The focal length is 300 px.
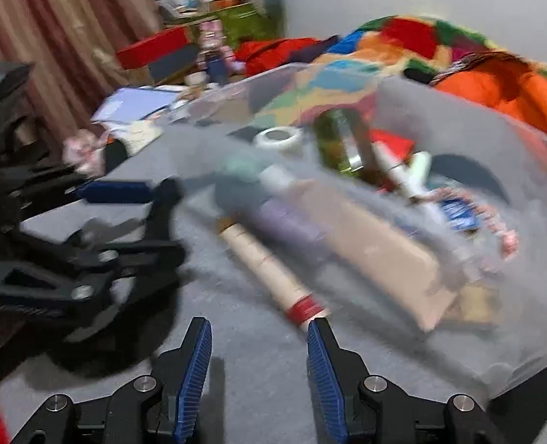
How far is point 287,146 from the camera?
23.7 centimetres

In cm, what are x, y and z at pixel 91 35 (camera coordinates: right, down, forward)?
(-103.8, -114.9, 129.8)

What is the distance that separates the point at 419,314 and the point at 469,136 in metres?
0.155

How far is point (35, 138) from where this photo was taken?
1.249 m

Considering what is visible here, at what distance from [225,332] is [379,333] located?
0.261ft

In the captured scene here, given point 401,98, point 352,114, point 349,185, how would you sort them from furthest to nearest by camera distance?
point 401,98 > point 352,114 > point 349,185

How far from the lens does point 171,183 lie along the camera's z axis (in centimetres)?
24.9

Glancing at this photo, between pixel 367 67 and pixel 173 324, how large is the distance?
634 mm

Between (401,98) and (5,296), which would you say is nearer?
(5,296)

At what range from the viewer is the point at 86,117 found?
154.8 centimetres

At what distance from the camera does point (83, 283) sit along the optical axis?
0.358 feet

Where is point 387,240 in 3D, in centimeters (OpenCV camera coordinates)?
(4.4, 0.6, 11.1)

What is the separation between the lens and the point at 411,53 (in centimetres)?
58.1

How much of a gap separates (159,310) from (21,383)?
11.3 cm

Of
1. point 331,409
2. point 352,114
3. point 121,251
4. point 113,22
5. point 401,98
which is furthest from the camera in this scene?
point 113,22

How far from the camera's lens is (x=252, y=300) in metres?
0.162

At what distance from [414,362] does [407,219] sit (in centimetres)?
7.9

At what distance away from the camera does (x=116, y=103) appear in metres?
0.839

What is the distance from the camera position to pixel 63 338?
147 millimetres

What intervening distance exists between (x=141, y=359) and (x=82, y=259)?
63 millimetres

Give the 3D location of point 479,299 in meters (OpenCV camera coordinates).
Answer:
(0.077, 0.026, 0.090)

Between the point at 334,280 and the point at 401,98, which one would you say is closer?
the point at 334,280
